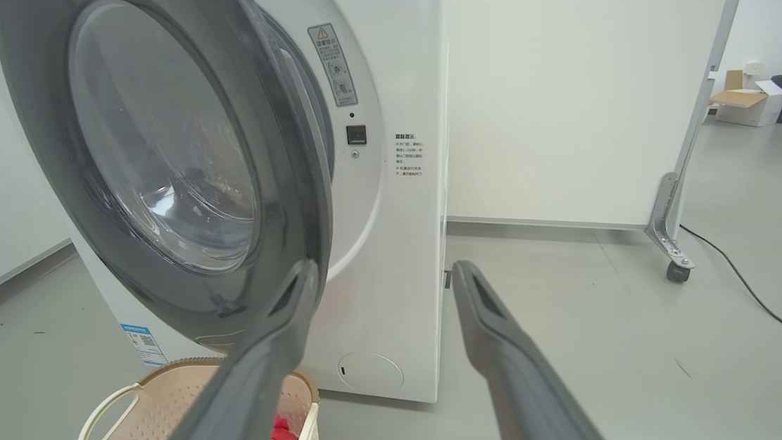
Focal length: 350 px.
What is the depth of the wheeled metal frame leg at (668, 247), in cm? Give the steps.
True span ≈ 23.5 cm
Endpoints: (659, 186), (674, 281)
Apparent span = √((674 - 659)² + (281 - 186)²) = 96 px
Distance = focal length × true span / apparent span = 350 × 23.5 / 96 = 85.7 cm
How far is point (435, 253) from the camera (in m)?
0.40
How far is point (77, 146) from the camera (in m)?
0.43
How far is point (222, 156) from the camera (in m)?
0.41
